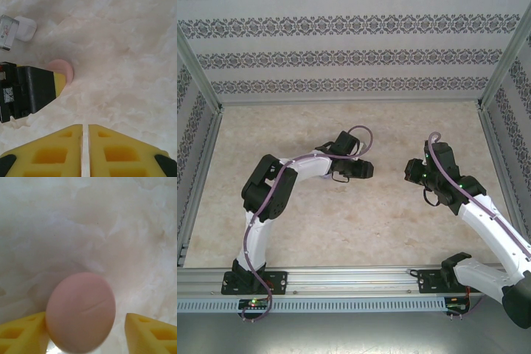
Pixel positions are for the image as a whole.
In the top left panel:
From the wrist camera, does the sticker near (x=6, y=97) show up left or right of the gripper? left
